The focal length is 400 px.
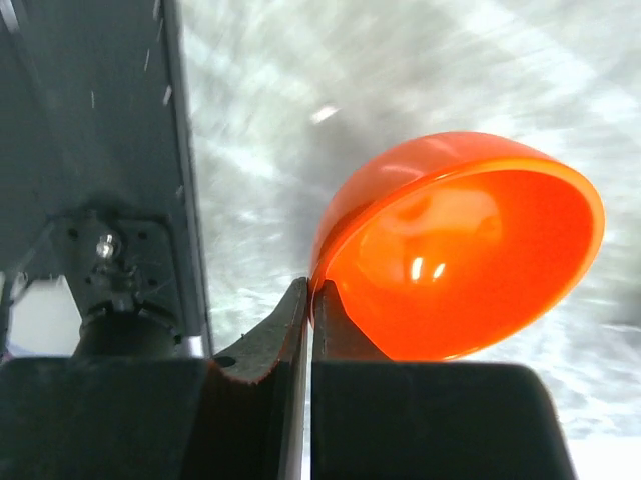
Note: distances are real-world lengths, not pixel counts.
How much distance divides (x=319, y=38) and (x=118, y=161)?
0.13m

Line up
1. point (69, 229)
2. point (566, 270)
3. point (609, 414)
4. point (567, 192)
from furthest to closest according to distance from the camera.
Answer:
point (609, 414) → point (69, 229) → point (566, 270) → point (567, 192)

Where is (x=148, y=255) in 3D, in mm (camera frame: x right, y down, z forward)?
(-115, 11, 252)

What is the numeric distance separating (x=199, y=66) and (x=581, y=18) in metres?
0.19

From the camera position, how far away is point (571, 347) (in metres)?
0.38

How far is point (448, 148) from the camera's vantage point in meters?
0.12

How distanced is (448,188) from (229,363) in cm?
12.7

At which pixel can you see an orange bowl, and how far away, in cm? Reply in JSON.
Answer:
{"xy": [461, 251], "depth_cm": 18.2}

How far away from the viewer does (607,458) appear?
0.55 meters

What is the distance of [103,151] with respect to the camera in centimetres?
21.3

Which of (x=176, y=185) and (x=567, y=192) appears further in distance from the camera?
(x=176, y=185)

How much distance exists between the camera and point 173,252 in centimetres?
25.5

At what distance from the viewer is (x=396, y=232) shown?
7.03 inches

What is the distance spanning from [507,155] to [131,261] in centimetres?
23.2

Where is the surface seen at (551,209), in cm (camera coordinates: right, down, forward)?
(8.6, -1.1, 15.0)

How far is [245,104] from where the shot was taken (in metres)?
0.21

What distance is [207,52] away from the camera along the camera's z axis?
190 mm

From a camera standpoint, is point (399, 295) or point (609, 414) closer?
point (399, 295)
